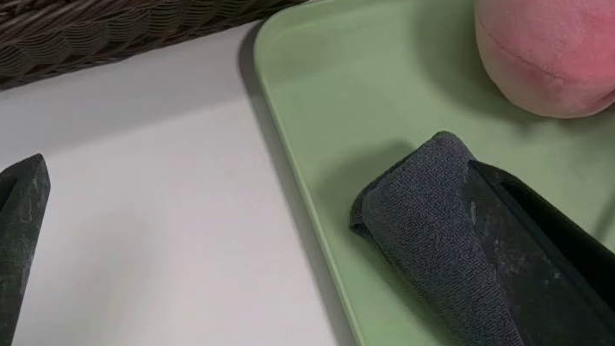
Please give distance of the spot at 107,69 from the spot at 83,125. Report lengths in inches.
Answer:
1.6
the depth at the spot at 131,6? Report lengths in inches.
Answer:
9.1
depth from camera for the spot at 36,95
Report lengths in inches.
Answer:
12.1
What's the depth to the spot at 189,264? Report lengths in inches.
Answer:
11.4
